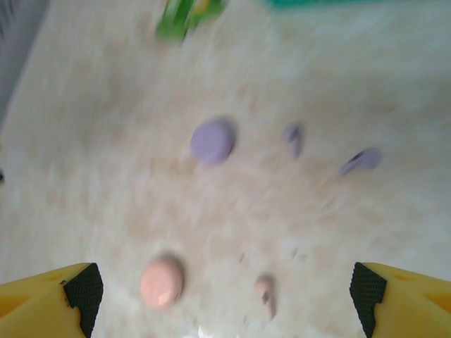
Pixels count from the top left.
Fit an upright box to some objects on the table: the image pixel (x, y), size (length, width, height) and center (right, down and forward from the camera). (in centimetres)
small pink clay piece: [161, 282]; [5.0, 4.4, 1.6]; [-6.5, 12.2, 29.3] cm
small purple clay piece: [212, 142]; [4.8, 4.7, 2.1]; [-1.2, -2.7, 30.8] cm

